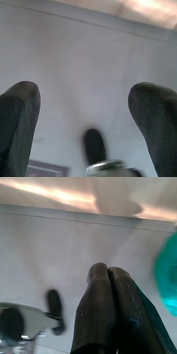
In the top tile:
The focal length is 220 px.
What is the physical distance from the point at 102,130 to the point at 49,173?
20.9 cm

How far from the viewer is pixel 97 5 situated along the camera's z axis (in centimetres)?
60.5

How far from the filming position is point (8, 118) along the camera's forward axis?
6.3 centimetres

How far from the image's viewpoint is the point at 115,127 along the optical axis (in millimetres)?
677

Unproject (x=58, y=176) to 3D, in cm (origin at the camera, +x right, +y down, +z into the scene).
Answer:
(-9.2, 26.9, 66.9)

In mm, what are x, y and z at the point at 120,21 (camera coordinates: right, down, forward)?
(99, -210, 671)

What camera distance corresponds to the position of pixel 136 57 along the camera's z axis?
681 mm

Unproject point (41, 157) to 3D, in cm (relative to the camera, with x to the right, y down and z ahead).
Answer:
(-14.6, 21.3, 66.8)

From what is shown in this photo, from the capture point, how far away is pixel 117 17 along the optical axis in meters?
0.668

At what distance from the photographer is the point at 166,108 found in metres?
0.074

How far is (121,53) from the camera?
0.676 metres

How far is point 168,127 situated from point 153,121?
11mm

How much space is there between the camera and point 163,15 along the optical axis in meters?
0.579

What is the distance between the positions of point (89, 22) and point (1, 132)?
64.7cm

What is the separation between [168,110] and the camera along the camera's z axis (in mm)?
73
